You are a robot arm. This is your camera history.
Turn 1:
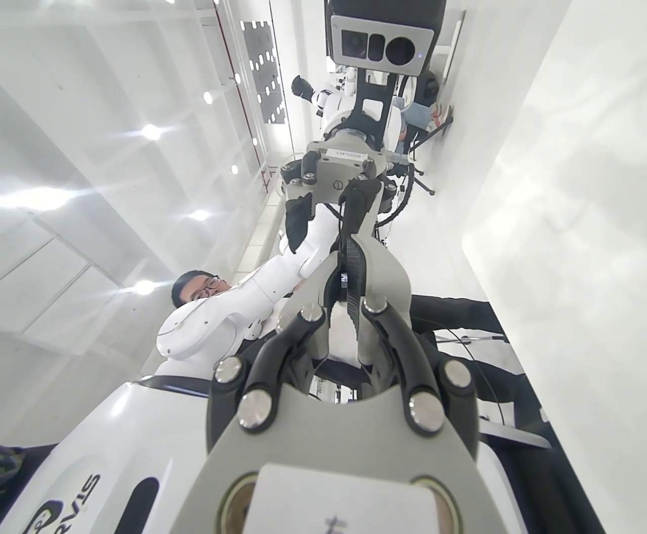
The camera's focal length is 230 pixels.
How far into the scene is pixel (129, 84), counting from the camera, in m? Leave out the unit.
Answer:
3.37
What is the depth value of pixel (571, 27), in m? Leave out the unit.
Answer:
0.26
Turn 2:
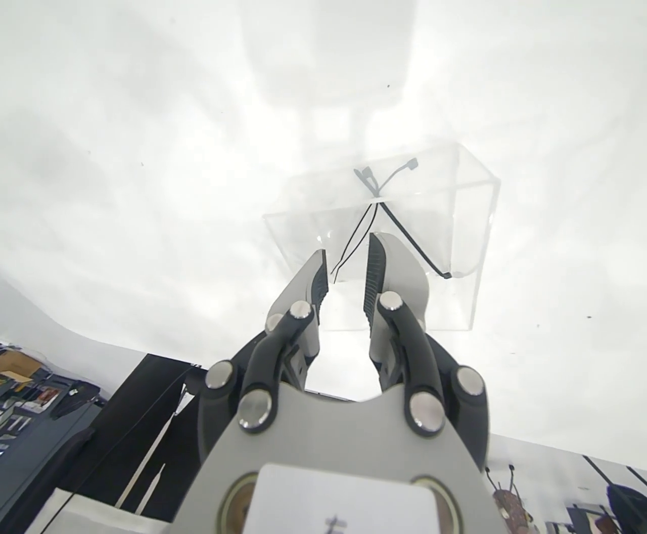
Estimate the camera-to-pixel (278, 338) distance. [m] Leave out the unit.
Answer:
0.07
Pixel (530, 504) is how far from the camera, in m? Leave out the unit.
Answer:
3.21
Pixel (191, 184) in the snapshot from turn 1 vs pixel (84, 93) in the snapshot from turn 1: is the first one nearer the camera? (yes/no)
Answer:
No
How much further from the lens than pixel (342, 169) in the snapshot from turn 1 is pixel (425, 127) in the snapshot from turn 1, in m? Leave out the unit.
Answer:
1.90
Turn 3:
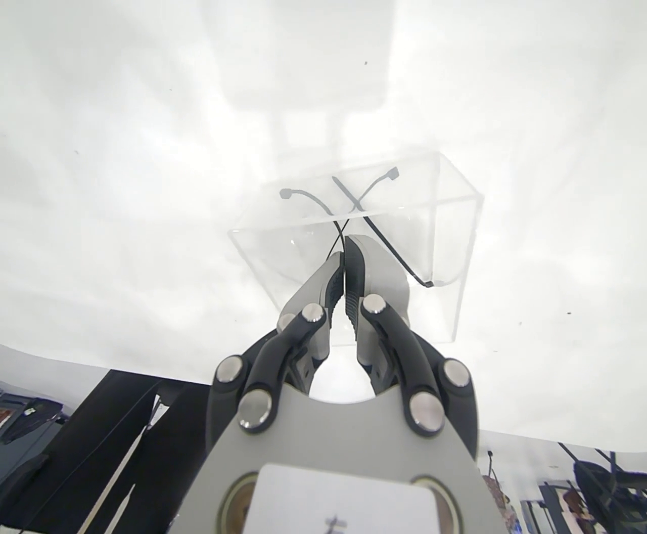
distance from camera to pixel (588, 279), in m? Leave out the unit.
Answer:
0.15
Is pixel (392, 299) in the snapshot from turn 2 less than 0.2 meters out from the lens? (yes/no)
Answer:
Yes
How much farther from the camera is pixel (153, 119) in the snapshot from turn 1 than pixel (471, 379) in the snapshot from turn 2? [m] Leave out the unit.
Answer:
3.61
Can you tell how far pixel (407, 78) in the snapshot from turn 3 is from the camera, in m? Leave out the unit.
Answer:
0.09
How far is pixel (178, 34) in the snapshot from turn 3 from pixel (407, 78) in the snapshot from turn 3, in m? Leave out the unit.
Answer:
0.09
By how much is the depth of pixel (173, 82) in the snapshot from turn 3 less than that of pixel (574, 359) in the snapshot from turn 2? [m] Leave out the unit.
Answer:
0.11
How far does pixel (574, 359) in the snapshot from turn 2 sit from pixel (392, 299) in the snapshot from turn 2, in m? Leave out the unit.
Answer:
0.24
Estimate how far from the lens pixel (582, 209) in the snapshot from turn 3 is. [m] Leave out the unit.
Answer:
0.12
